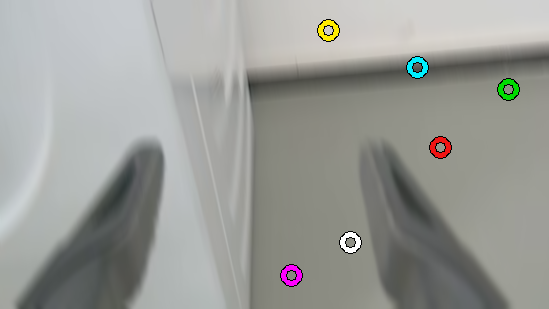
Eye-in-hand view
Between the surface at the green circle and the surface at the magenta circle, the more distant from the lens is the surface at the green circle.
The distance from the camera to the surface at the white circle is 70.7 cm.
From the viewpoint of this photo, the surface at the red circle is 83.6 cm away.
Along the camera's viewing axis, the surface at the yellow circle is 92.4 cm out.
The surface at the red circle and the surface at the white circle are 25.0 cm apart.
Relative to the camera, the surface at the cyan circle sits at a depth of 96.3 cm.
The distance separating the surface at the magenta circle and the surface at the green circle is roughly 56.1 cm.
